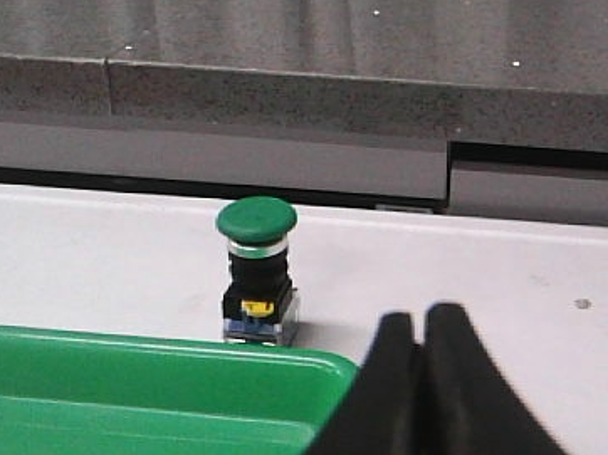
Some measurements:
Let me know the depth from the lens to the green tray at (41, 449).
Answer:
358 mm
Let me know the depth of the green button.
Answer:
397 mm
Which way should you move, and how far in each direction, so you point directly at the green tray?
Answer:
left: 165 mm / down: 177 mm
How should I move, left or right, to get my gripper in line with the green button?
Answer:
left
